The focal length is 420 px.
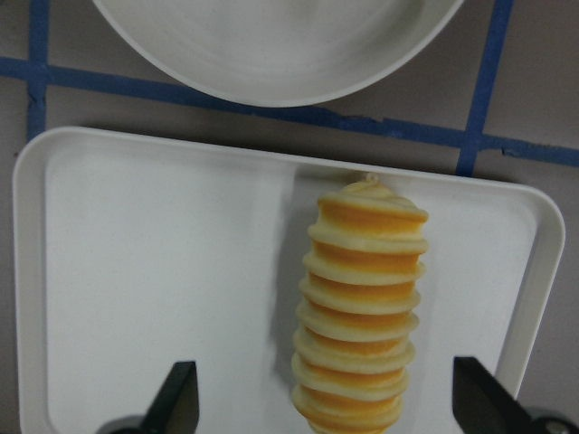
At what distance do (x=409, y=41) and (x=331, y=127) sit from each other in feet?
0.19

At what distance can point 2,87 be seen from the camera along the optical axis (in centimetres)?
22.3

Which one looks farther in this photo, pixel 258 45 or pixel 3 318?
pixel 3 318

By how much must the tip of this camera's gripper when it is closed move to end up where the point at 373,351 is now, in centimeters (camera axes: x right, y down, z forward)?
(3.1, 1.2, 5.8)

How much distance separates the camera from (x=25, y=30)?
217mm

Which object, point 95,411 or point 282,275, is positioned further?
point 95,411

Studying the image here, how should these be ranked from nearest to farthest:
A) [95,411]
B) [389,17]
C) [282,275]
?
[389,17] → [282,275] → [95,411]

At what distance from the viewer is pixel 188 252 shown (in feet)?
0.81

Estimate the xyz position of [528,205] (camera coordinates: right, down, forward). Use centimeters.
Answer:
(13.6, -0.7, 24.1)

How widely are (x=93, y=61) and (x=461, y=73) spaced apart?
196 millimetres

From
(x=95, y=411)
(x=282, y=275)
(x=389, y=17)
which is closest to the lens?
(x=389, y=17)

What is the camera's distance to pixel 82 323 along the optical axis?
25.6cm

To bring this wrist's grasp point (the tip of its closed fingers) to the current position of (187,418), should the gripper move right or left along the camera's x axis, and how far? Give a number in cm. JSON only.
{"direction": "left", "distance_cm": 4.4}

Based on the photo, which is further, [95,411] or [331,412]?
[95,411]

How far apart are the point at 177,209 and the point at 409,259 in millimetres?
130

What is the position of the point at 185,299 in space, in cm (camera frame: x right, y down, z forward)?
(-6.4, 5.0, 25.4)

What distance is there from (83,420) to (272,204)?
0.19 meters

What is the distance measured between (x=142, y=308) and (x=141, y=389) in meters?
0.06

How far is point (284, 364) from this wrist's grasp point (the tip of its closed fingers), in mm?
113

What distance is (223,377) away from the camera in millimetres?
267

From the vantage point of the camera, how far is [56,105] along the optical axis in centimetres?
22.6

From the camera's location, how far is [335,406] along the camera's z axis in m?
0.23

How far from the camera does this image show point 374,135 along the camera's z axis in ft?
0.77

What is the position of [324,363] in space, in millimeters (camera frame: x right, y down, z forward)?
(17, 77, 221)

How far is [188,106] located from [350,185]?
9.7 cm

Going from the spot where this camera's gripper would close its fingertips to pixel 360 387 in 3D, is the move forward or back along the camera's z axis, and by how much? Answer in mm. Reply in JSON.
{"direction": "forward", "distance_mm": 62}

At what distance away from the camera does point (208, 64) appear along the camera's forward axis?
210 millimetres
